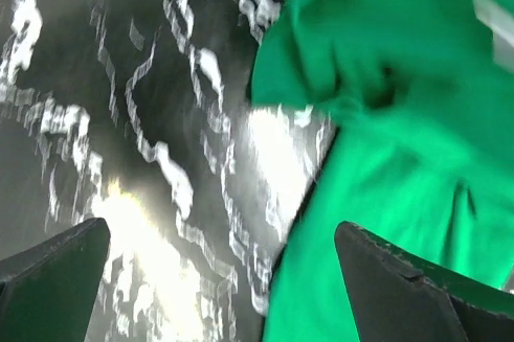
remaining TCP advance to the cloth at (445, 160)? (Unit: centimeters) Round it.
about 13 cm
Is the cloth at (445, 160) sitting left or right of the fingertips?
right
